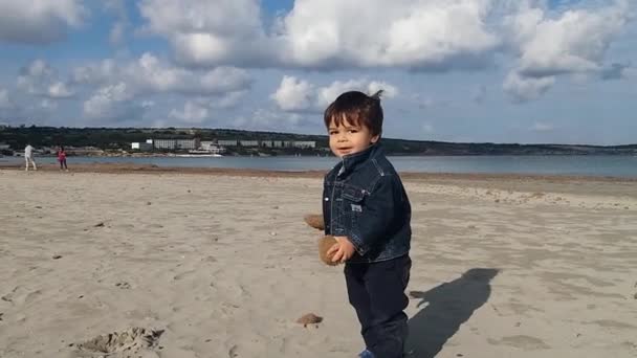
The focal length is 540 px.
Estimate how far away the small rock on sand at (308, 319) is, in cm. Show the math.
Edge pixels: (296, 322), (322, 317)
Physical size: about 18.4 cm
Size in pixels = sqrt((322 - 296)^2 + (322 - 317)^2) = 26 px
Depth = focal length * physical size / size in pixels = 540 * 18.4 / 26 = 382.2 cm
